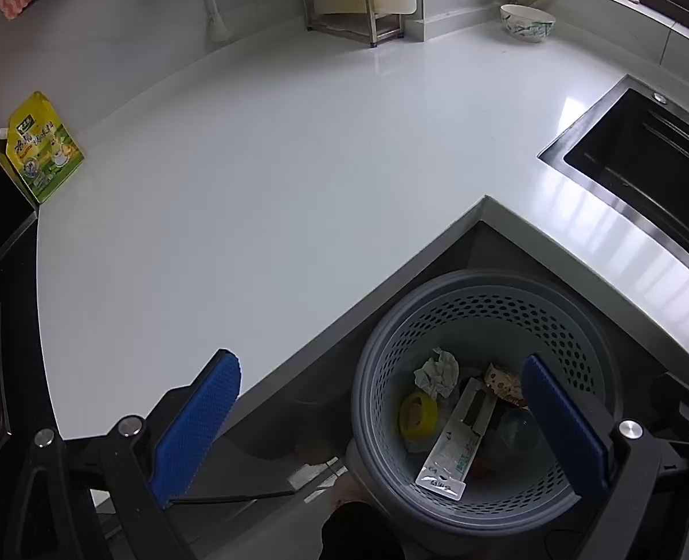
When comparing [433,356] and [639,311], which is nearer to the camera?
[639,311]

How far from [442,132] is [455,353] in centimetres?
30.4

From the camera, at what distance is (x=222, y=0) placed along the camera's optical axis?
1.579ft

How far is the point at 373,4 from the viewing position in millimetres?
453

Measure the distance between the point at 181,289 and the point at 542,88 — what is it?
0.544 meters

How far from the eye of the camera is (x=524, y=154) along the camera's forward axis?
0.333m

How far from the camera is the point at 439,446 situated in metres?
0.372

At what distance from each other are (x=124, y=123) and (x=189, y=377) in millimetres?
540

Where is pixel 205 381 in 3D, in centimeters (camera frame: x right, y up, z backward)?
(-4.0, -2.9, -9.3)

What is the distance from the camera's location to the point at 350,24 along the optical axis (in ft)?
1.789

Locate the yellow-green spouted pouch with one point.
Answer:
(43, 151)

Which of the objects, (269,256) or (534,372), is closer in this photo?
(534,372)

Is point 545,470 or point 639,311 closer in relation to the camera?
point 639,311

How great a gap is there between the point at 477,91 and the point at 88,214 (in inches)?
22.69

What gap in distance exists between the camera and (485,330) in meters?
0.424

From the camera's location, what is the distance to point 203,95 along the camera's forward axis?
1.703ft

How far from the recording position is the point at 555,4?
48.3 centimetres

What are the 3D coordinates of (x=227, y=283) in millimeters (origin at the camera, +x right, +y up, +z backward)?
(-103, -4, -297)
